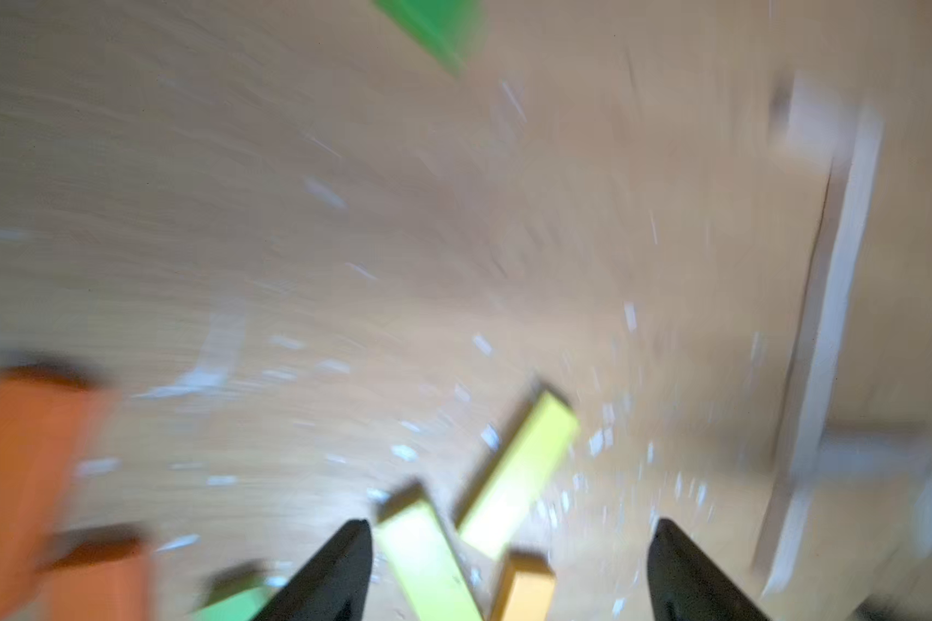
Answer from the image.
The end effector points straight at the yellow block at (527, 584) after shifting 15 mm to the right and 131 mm down.
Per the wrist feed, pointing the jaws at the orange block at (98, 605) needs a move down.
The end effector points straight at the green block at (440, 23) after shifting 30 mm to the left and 134 mm up.
I need to move sideways to line up with the yellow-green block at (487, 525), and the move is 8 mm to the left.
The sideways correction needed to align the end effector with the orange block at (98, 605) is 165 mm to the left.
Only counting the approach direction, the green block at (440, 23) is forward of the fingertip plane by 165 mm.
